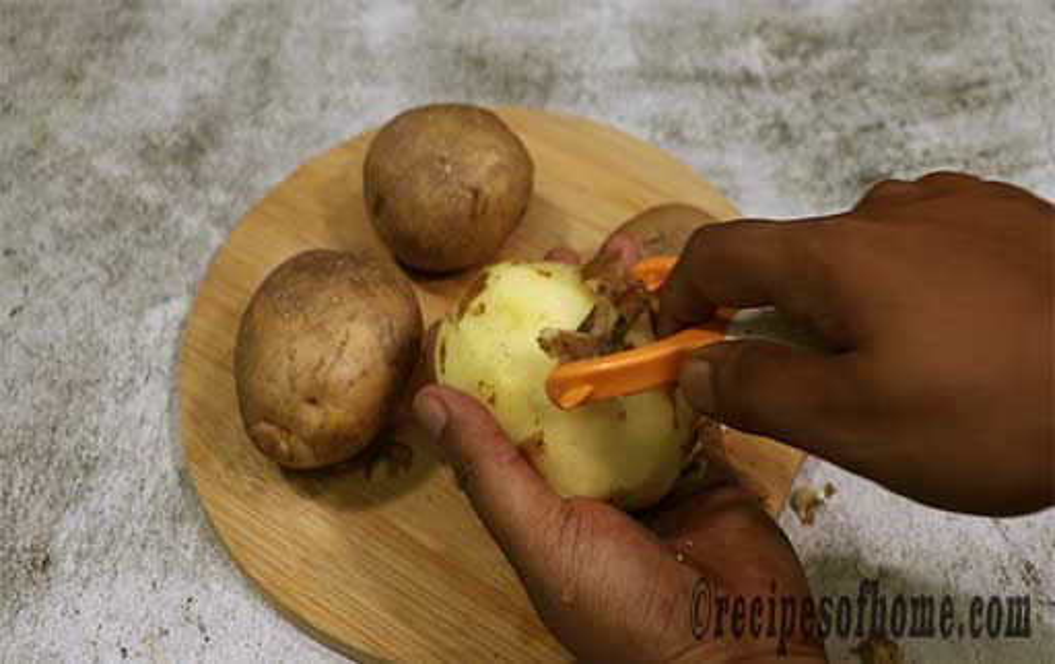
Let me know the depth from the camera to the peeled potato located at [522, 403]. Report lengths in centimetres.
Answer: Around 49.6 cm.
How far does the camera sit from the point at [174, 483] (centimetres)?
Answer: Around 59.3 cm.
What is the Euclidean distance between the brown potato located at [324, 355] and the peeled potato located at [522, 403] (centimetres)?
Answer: Around 7.8 cm.
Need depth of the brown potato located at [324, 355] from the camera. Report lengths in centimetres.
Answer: Around 53.0 cm.
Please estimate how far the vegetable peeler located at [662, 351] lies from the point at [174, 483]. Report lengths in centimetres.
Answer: Around 22.4 cm.
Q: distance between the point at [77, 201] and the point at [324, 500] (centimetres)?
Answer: Around 20.6 cm.
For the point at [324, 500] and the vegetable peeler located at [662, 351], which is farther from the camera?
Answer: The point at [324, 500].
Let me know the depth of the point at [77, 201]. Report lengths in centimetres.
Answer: Around 67.0 cm.
